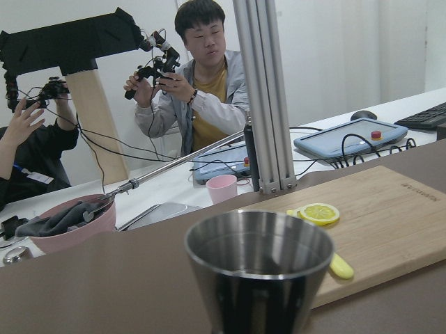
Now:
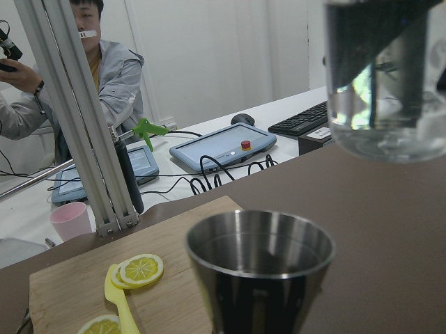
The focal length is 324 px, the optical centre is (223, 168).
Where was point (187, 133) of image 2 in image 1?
[305, 128]
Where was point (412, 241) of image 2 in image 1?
out of view
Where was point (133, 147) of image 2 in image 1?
hidden
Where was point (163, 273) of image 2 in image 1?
[340, 217]
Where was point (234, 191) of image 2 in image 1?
[385, 164]
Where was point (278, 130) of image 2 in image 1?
[406, 124]
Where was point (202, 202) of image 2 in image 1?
[357, 171]
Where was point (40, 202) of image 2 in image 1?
[183, 181]
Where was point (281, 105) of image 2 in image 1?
[403, 103]
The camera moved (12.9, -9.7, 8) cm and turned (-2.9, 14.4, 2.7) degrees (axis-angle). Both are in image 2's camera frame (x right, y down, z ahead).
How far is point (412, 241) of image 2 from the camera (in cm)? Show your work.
In image 1: out of view, so can't triangulate
Depth by eye ≈ 44.3 cm
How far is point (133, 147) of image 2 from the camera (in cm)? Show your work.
In image 1: hidden, so can't triangulate
Depth by eye ≈ 112.0 cm
